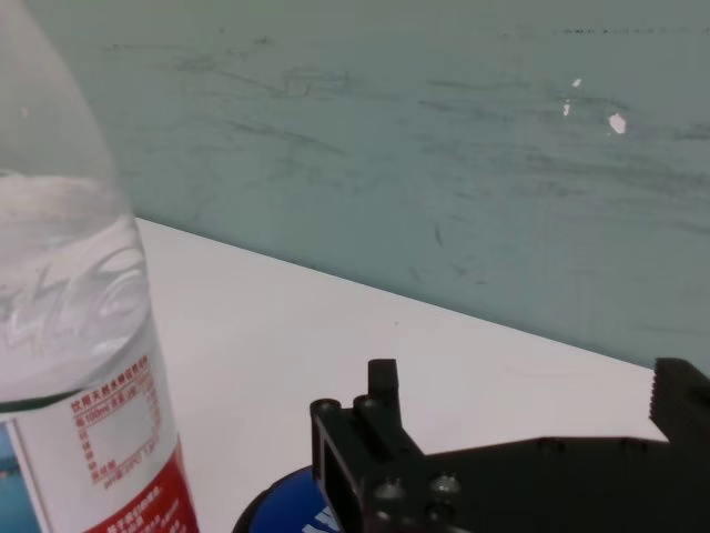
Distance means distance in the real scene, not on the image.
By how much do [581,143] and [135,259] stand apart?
261mm

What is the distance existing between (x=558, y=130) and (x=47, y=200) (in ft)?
0.920

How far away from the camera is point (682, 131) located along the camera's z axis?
0.304m

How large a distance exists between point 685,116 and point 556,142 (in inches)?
2.51

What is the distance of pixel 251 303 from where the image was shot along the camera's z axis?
40.9 centimetres

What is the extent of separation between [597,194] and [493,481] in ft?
0.876

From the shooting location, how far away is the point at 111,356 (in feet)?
0.434

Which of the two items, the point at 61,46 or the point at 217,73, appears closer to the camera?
the point at 217,73

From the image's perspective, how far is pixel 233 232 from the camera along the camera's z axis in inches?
23.19

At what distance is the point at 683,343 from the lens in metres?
0.340

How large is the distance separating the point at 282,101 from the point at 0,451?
1.277ft

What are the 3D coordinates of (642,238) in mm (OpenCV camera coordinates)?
(138, -19, 336)

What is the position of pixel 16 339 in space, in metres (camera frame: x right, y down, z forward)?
(-0.061, 0.011, 0.118)

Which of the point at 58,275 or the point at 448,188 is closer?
the point at 58,275

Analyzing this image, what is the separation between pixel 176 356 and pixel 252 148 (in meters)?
0.218

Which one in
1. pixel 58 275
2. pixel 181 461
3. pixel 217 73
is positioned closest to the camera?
pixel 58 275

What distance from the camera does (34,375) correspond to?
0.396ft

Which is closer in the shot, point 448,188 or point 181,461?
point 181,461

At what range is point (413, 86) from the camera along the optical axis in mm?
395

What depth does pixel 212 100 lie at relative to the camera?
0.535 meters

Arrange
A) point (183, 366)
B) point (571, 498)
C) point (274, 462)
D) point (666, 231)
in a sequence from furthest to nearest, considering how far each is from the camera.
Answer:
point (183, 366)
point (666, 231)
point (274, 462)
point (571, 498)

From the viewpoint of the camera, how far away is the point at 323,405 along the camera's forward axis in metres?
0.151

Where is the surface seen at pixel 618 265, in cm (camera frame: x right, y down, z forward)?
(13.2, -0.5, 35.1)
